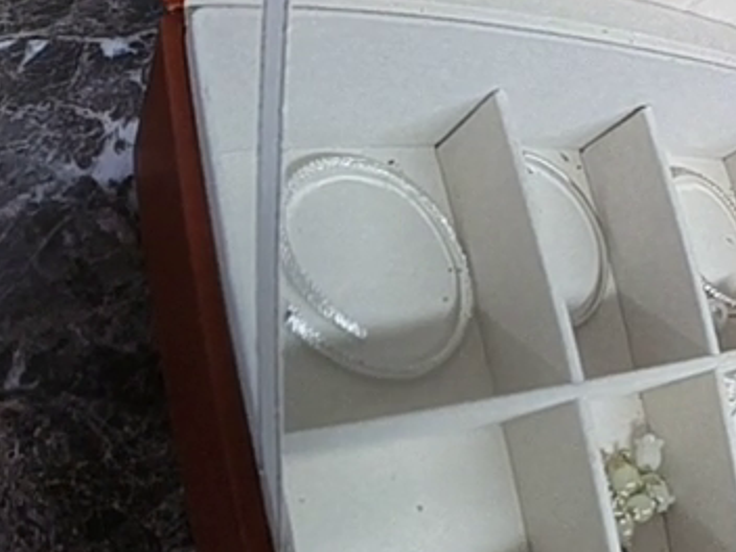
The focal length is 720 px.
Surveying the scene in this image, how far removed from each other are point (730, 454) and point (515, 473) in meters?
0.061

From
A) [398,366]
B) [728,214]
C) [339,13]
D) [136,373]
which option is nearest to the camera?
[339,13]

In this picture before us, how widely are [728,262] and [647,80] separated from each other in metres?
0.092

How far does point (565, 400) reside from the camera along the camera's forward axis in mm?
164

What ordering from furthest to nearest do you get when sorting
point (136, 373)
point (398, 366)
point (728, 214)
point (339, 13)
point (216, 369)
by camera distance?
point (728, 214), point (398, 366), point (136, 373), point (339, 13), point (216, 369)

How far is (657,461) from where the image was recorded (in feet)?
0.650

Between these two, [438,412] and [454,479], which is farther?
[454,479]

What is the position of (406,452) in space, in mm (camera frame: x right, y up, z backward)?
(10, -45, -178)

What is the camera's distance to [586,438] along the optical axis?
16.3cm

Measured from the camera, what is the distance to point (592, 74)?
0.607 feet

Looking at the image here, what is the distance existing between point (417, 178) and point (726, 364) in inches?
4.06

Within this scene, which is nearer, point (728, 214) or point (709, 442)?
point (709, 442)

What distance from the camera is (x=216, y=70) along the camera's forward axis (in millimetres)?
128

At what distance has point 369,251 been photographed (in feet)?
0.626

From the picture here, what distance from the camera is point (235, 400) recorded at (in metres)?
0.110

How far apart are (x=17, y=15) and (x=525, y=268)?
0.513 ft

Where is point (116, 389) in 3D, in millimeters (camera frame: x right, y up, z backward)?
(-59, -26, -160)

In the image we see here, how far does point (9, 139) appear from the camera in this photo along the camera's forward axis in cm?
16.8

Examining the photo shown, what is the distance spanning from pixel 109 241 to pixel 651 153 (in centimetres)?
15.6

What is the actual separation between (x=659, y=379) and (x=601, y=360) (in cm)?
2.7

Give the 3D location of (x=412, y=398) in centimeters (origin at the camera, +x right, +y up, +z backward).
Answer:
(1.2, -3.2, -18.6)

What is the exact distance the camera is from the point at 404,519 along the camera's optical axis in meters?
0.173

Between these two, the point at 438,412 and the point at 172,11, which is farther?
the point at 438,412
